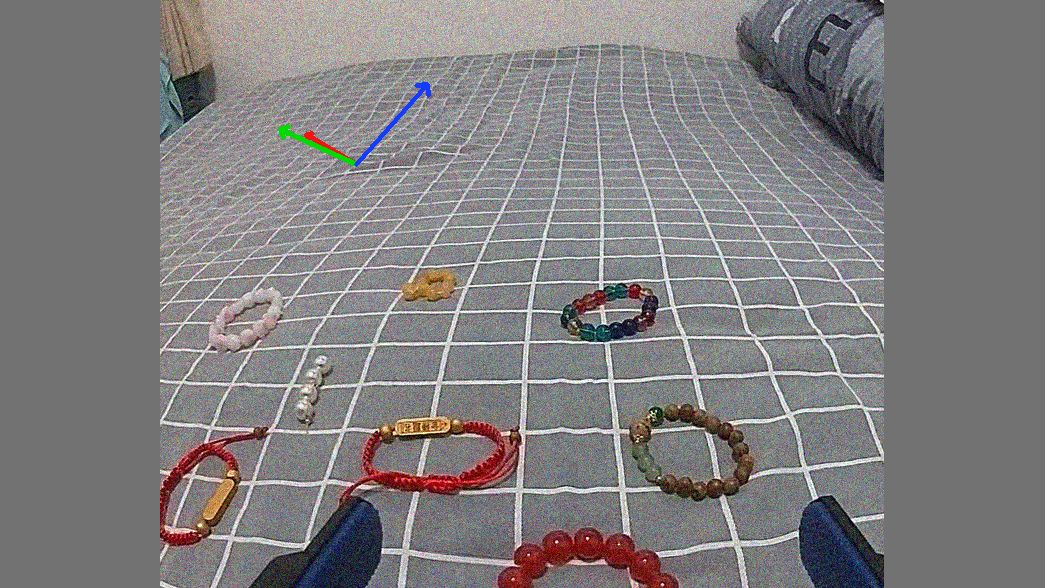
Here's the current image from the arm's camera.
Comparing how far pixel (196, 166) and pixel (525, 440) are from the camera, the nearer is pixel (525, 440).
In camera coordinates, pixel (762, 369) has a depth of 28.5 cm.
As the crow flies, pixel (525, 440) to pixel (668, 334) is 12.3 cm.
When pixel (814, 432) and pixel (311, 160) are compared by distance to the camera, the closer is pixel (814, 432).
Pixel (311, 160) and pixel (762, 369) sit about 73.3 cm from each other.
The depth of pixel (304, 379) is 30.3 cm.
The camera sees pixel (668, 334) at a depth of 31.9 cm.
